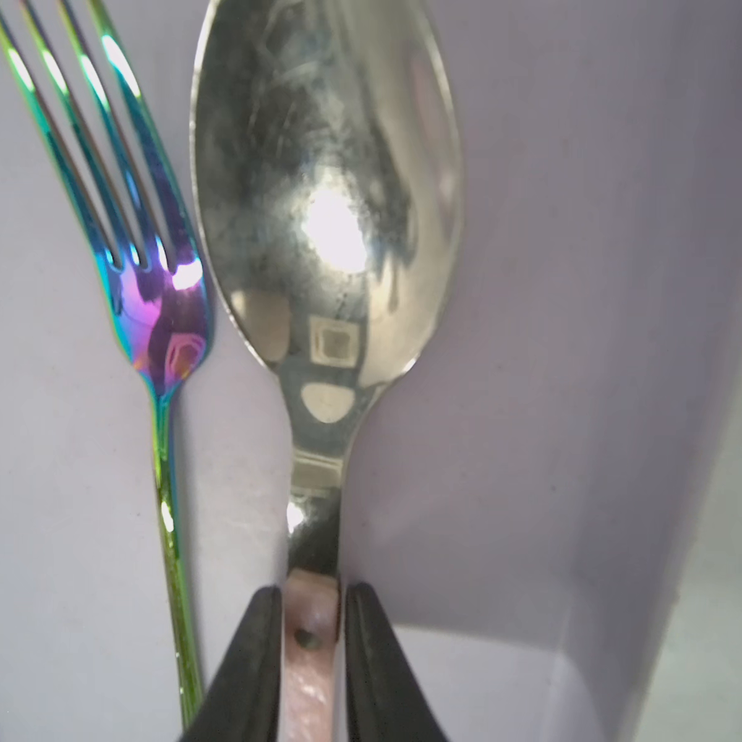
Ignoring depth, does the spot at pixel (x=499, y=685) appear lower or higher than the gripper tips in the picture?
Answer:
In the picture, the spot at pixel (x=499, y=685) appears lower than the gripper tips.
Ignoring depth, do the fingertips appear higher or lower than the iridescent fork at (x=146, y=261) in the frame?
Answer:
In the frame, the fingertips appear lower than the iridescent fork at (x=146, y=261).
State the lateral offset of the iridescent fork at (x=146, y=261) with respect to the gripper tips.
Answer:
3.5 centimeters to the left, roughly.
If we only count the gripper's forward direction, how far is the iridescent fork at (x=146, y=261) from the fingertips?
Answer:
2.2 centimeters ahead.
